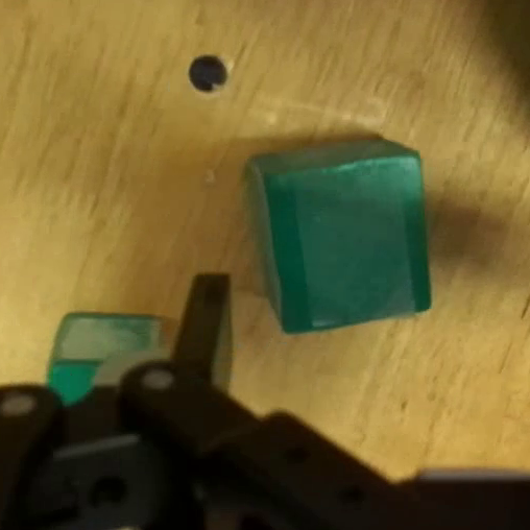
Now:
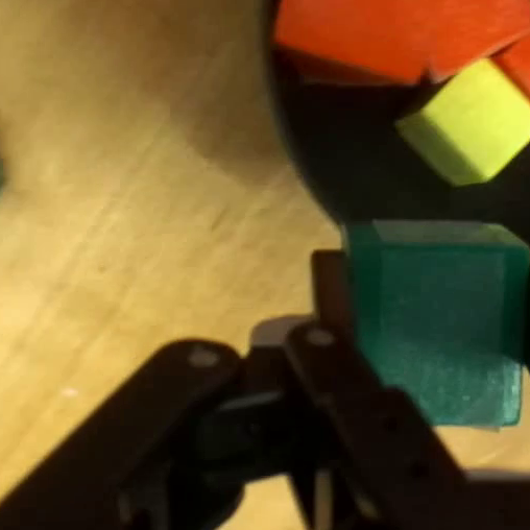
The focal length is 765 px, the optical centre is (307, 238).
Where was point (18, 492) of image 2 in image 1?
on the gripper
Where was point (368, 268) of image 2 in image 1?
moved
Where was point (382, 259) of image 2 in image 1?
moved
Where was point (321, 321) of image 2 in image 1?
on the gripper
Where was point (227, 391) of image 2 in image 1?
on the gripper
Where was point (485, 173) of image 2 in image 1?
out of view
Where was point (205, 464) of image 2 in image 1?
on the gripper
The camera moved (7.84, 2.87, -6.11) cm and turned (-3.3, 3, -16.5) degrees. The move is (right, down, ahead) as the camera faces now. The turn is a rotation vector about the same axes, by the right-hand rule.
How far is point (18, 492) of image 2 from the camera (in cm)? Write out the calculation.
Same point in image 1: it moves with the camera, so can't triangulate
Estimated depth: about 8.9 cm
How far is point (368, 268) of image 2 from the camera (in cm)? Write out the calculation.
Same point in image 1: it moved, so can't triangulate
Estimated depth: about 15.7 cm
